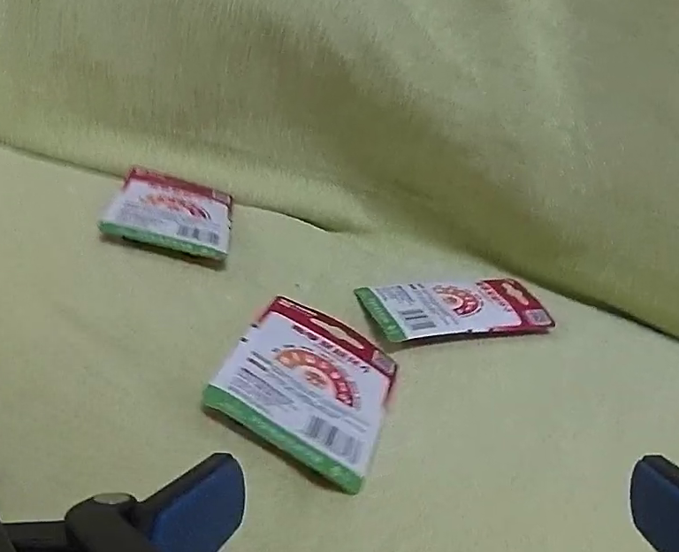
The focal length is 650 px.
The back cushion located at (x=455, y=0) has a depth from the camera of 42.2 cm.
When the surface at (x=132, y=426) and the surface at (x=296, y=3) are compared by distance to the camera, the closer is the surface at (x=132, y=426).
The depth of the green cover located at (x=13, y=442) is 22.8 cm.
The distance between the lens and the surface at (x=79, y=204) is 42.5 cm.
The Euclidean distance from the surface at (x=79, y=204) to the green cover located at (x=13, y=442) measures 23.2 cm.
